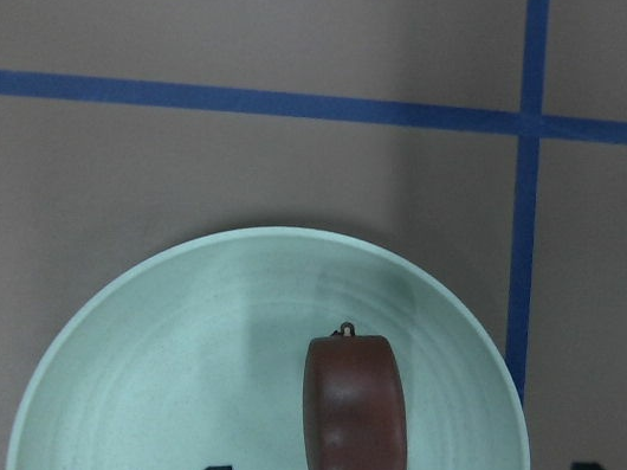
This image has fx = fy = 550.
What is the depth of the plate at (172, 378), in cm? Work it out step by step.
Physical size ≈ 18.4 cm
Edge pixels: (25, 394), (516, 394)
Size in the image = 516 − 25 = 491 px
Depth = focal length × physical size / size in the image = 550 × 18.4 / 491 = 20.6 cm
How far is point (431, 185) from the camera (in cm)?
23.8
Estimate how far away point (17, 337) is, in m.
0.223
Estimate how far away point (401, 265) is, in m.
0.212
